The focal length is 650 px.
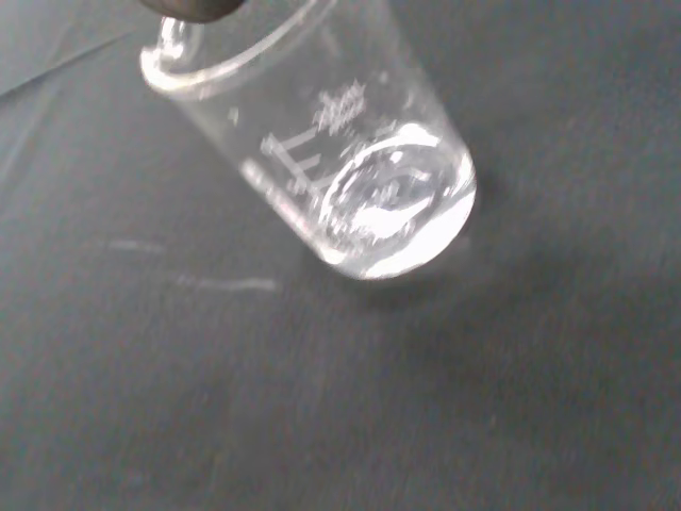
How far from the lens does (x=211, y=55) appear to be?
8.52 inches

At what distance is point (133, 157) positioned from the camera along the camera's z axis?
36.8 centimetres

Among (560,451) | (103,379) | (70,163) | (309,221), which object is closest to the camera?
(560,451)

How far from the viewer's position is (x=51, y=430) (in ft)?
0.894

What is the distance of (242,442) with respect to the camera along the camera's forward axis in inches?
8.65

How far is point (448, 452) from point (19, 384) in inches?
8.47

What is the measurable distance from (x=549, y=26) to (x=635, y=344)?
14.2 cm

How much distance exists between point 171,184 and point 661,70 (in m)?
0.226

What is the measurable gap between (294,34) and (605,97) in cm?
12.0

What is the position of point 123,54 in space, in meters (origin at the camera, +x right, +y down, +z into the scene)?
(-0.152, -0.140, 0.456)

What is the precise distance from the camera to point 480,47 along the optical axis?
27.1 centimetres

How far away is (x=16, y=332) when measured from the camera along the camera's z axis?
327 mm

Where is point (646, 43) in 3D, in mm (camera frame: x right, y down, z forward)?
(105, -74, 229)

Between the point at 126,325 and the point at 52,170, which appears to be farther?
the point at 52,170

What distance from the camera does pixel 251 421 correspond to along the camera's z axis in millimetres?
223

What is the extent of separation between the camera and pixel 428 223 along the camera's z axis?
0.217m

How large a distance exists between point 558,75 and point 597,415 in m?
0.131

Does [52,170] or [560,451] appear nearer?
[560,451]

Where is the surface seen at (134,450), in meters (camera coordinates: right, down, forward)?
(-0.077, 0.072, 0.242)

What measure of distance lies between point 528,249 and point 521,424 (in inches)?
2.23

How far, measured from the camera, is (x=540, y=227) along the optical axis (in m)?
0.208

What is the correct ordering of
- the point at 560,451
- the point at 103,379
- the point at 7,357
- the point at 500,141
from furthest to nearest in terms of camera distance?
the point at 7,357 → the point at 103,379 → the point at 500,141 → the point at 560,451

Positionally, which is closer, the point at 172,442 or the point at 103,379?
the point at 172,442
